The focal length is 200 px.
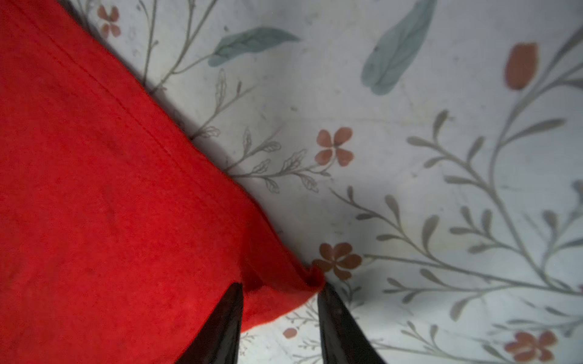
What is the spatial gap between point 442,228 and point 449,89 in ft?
0.148

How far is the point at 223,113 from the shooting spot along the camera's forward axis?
8.3 cm

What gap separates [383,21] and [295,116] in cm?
3.7

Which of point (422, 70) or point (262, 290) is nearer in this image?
point (422, 70)

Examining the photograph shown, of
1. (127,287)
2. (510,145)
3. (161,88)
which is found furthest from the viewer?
(127,287)

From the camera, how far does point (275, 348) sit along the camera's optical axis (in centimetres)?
11.4

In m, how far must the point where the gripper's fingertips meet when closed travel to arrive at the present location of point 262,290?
0.010

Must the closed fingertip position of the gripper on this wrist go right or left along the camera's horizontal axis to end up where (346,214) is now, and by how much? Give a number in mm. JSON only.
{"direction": "right", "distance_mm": 27}

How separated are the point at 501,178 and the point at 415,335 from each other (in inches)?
2.75

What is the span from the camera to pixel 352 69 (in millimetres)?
67

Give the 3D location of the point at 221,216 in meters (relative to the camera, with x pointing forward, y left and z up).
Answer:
(0.096, 0.029, -0.017)

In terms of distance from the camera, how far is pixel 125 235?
4.57 inches

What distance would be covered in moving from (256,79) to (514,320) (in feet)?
0.423

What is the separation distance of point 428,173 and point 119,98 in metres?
0.128

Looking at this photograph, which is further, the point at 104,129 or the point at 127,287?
the point at 127,287

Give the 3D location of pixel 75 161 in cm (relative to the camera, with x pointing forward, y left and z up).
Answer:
(10.9, 11.0, 0.8)

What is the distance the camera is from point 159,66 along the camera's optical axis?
8.4 centimetres

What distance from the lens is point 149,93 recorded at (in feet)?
0.290

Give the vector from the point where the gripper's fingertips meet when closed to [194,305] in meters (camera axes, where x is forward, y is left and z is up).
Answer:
(0.023, 0.049, -0.018)

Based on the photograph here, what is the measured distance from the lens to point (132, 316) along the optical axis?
136 millimetres

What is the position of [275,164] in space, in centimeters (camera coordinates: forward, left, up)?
(8.4, 0.3, 0.5)

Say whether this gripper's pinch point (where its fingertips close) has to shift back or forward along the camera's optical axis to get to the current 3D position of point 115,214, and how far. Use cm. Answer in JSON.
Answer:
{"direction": "forward", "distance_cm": 1.9}

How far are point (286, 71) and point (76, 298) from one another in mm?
206

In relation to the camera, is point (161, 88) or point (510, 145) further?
point (161, 88)

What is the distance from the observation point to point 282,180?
8.5cm

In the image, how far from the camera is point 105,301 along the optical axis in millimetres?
140

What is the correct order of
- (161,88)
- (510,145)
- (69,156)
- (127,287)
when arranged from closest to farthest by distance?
(510,145)
(161,88)
(69,156)
(127,287)
